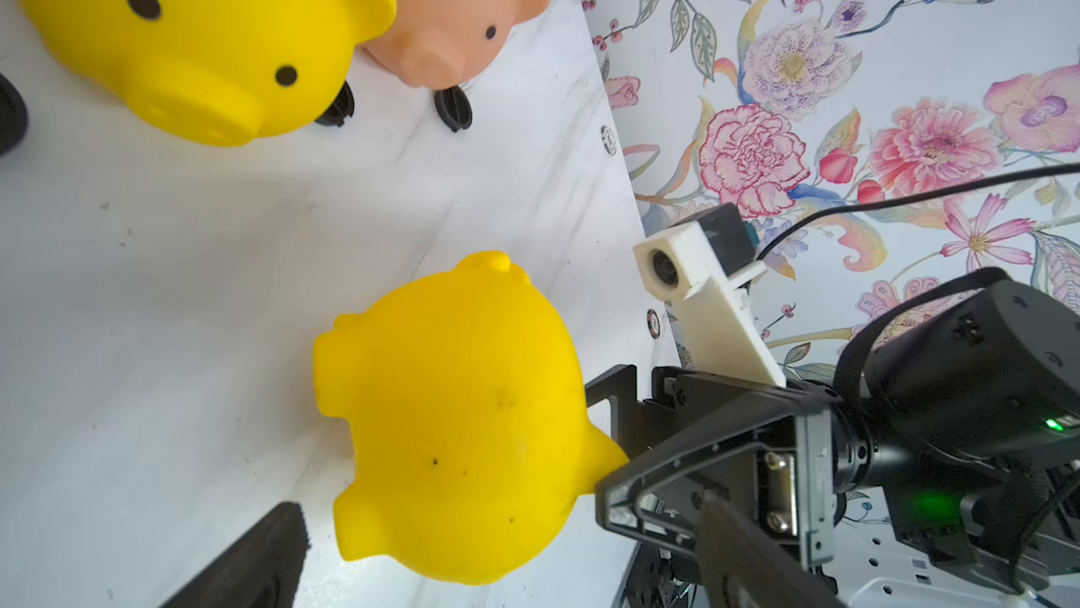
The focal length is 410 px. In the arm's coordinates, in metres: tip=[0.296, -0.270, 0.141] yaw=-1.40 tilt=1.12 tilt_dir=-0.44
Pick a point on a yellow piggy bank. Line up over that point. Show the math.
Yellow piggy bank: at (218, 30)
Spot straight below the gripper: (367, 508)
Gap right in the picture ~ -0.069 m
Gap up in the picture ~ 0.122 m
Picture right, in the arm's axes = (cos(yaw), sin(yaw)) = (cos(-1.40), sin(-1.40)) = (0.170, -0.985)
Picture up, in the arm's axes = (-sin(yaw), cos(yaw)) = (0.985, 0.170)
Move = gap right * picture right + gap up * picture up = -0.069 * (0.170, -0.985) + 0.122 * (0.985, 0.170) = (0.108, 0.089) m
New position = tip + move = (0.296, -0.270) + (0.108, 0.089) = (0.404, -0.181) m
Distance to move = sqrt(0.108**2 + 0.089**2) = 0.140 m
Lined up before the move (within 0.02 m)? 0.140 >= 0.02, so no
